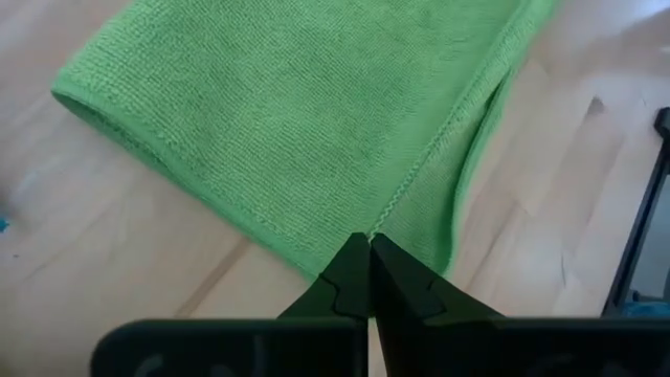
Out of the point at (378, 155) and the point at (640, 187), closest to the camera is the point at (378, 155).
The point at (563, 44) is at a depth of 0.265 m.
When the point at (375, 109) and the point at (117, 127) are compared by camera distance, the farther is the point at (375, 109).
